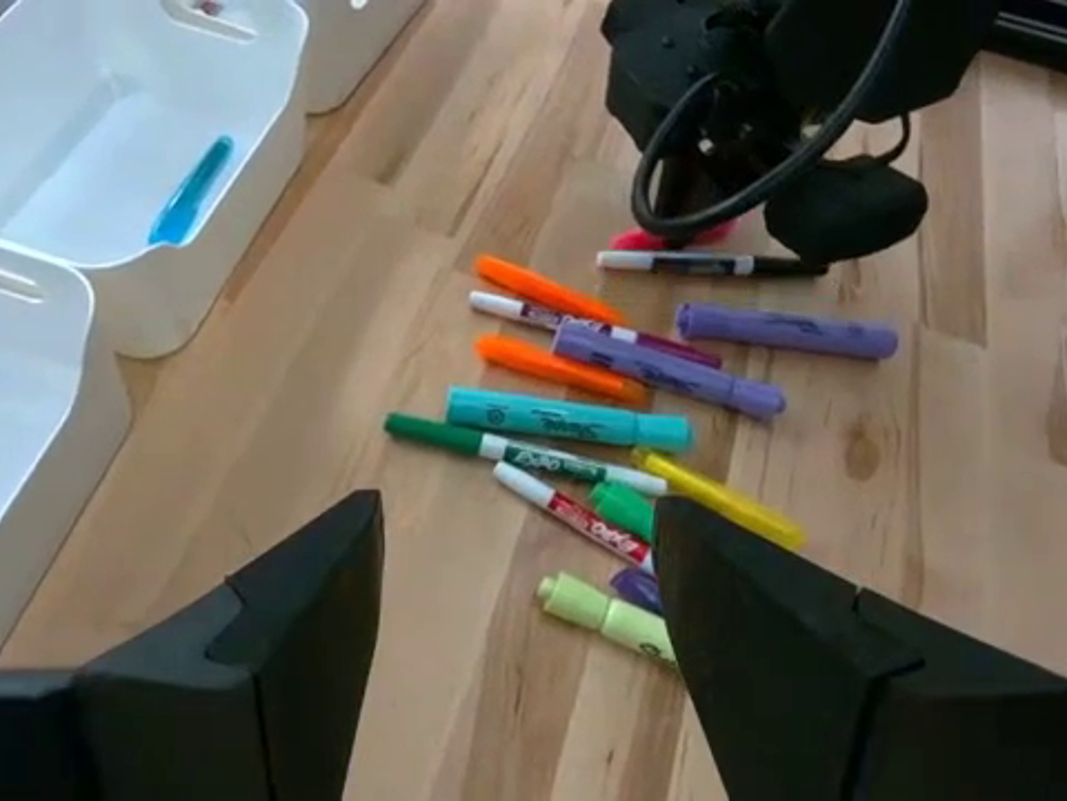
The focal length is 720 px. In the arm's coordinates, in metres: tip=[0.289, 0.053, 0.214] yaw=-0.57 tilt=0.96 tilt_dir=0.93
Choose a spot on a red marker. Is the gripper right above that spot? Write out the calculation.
Red marker: at (619, 541)
Where the gripper would land: (441, 763)
Offset right in the image ≈ 0.078 m
Offset up in the image ≈ 0.089 m
Image right, in the arm's axes = (cos(yaw), sin(yaw)) = (cos(-0.57), sin(-0.57)) = (0.842, -0.540)
Image up, in the arm's axes = (-sin(yaw), cos(yaw)) = (0.540, 0.842)
Move = offset right × image right + offset up × image up = 0.078 × (0.842, -0.540) + 0.089 × (0.540, 0.842) = (0.114, 0.033) m
New position = tip + move = (0.289, 0.053) + (0.114, 0.033) = (0.403, 0.086) m
Distance to move = √(0.114² + 0.033²) = 0.119 m
Lined up (within 0.02 m)? 0.119 ≥ 0.02, so no
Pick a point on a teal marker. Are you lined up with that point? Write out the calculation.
Teal marker: at (490, 410)
Where the gripper would land: (441, 763)
Offset right in the image ≈ 0.019 m
Offset up in the image ≈ 0.151 m
Image right, in the arm's axes = (cos(yaw), sin(yaw)) = (cos(-0.57), sin(-0.57)) = (0.842, -0.540)
Image up, in the arm's axes = (-sin(yaw), cos(yaw)) = (0.540, 0.842)
Move = offset right × image right + offset up × image up = 0.019 × (0.842, -0.540) + 0.151 × (0.540, 0.842) = (0.098, 0.117) m
New position = tip + move = (0.289, 0.053) + (0.098, 0.117) = (0.387, 0.170) m
Distance to move = √(0.098² + 0.117²) = 0.153 m
Lined up (within 0.02 m)? 0.153 ≥ 0.02, so no
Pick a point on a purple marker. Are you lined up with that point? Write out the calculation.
Purple marker: at (865, 341)
Where the gripper would land: (441, 763)
Offset right in the image ≈ 0.224 m
Offset up in the image ≈ 0.204 m
Image right, in the arm's axes = (cos(yaw), sin(yaw)) = (cos(-0.57), sin(-0.57)) = (0.842, -0.540)
Image up, in the arm's axes = (-sin(yaw), cos(yaw)) = (0.540, 0.842)
Move = offset right × image right + offset up × image up = 0.224 × (0.842, -0.540) + 0.204 × (0.540, 0.842) = (0.299, 0.051) m
New position = tip + move = (0.289, 0.053) + (0.299, 0.051) = (0.588, 0.104) m
Distance to move = √(0.299² + 0.051²) = 0.303 m
Lined up (within 0.02 m)? 0.303 ≥ 0.02, so no
